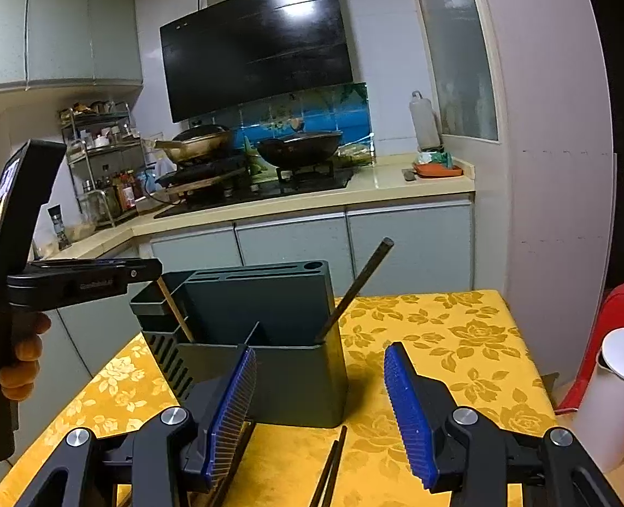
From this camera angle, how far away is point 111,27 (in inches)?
45.84

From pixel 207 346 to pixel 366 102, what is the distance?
4.363 feet

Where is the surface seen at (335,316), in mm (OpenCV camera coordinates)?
(18, 49, 260)

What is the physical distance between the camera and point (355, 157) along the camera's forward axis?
1448mm

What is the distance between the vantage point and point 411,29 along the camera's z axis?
3.900 ft

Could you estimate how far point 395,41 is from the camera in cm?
122.5

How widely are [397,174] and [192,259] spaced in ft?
2.558

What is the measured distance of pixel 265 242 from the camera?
41.87 inches

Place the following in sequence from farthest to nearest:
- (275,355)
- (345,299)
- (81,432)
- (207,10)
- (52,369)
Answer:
(207,10) → (52,369) → (275,355) → (345,299) → (81,432)

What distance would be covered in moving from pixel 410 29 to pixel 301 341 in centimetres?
144.2

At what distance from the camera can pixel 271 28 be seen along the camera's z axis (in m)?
1.177

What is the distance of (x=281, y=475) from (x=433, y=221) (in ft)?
2.738

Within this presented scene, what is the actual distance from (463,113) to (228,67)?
3.191 feet

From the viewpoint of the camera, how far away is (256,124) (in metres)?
1.470

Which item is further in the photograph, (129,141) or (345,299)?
(129,141)

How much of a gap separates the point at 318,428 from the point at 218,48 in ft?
4.855

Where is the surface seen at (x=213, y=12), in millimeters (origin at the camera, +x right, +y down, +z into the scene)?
(-443, -1079, 1173)

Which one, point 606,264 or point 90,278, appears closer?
point 90,278

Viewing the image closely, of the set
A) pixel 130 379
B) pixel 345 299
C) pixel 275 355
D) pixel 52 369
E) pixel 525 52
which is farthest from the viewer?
pixel 52 369

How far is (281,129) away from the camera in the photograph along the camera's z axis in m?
1.461

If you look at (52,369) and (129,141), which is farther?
(129,141)

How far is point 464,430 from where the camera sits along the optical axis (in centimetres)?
6.7

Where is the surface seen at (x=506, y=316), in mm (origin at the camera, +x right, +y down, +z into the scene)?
(292, 91, 438)
